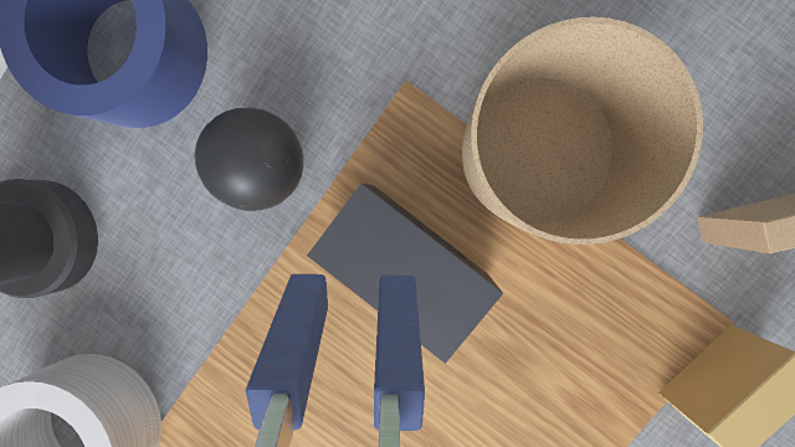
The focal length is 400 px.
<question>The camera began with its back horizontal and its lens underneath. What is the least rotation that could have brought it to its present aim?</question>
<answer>6°</answer>
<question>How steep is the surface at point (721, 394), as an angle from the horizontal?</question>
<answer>90°</answer>
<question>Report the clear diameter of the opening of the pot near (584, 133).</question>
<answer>4 inches</answer>
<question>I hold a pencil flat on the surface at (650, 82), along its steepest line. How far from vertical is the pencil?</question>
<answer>1°</answer>
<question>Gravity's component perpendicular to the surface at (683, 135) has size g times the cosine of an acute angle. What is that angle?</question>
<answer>90°</answer>
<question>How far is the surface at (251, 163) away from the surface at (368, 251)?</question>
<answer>3 inches</answer>
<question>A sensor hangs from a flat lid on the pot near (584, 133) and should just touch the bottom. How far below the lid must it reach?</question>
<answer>3 inches</answer>
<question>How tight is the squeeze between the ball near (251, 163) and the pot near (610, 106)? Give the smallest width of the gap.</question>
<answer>4 inches</answer>
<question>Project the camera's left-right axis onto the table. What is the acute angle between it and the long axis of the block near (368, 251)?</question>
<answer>38°</answer>
